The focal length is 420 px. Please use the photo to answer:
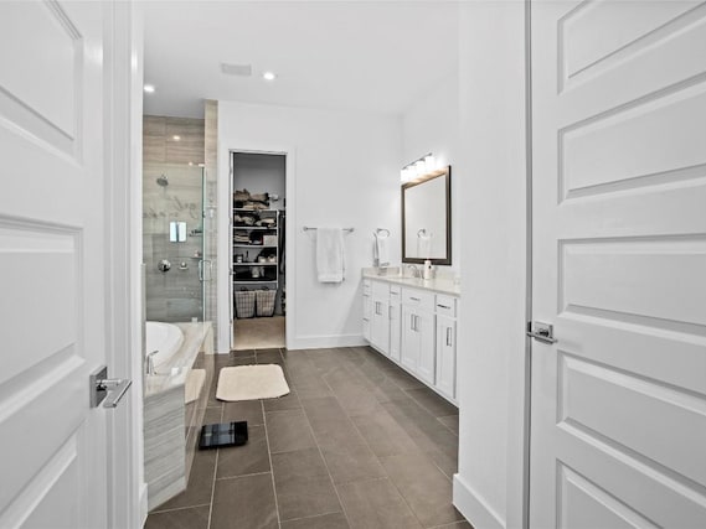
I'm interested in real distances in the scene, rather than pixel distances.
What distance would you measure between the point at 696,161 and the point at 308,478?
1.92 m

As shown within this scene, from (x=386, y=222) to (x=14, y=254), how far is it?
4553 mm

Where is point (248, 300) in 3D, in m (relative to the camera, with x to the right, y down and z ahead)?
(-1.63, 0.56, 6.51)

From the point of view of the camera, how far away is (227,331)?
175 inches

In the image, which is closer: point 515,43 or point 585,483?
point 585,483

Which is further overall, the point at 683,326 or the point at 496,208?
the point at 496,208

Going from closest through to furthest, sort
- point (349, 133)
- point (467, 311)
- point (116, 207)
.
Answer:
1. point (116, 207)
2. point (467, 311)
3. point (349, 133)

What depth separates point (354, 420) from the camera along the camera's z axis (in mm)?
2713

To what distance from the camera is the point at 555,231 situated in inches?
49.5

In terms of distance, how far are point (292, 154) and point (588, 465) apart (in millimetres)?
4178

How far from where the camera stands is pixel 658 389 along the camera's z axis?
966 millimetres

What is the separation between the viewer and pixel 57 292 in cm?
67

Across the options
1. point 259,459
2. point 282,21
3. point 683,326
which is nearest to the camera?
point 683,326

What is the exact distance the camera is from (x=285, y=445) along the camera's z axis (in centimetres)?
235

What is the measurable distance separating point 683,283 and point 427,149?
12.2 ft

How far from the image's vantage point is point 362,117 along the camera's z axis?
4916mm

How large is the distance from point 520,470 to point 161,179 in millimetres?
3407

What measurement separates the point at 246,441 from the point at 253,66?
3.07 m

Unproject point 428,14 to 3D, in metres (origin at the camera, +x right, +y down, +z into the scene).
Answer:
(0.52, -1.73, 2.90)

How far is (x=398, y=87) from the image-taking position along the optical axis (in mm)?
4179

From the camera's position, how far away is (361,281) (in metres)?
4.92

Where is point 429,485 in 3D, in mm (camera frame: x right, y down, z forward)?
(361, 1038, 1971)

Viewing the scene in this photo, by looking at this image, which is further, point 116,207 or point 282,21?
point 282,21
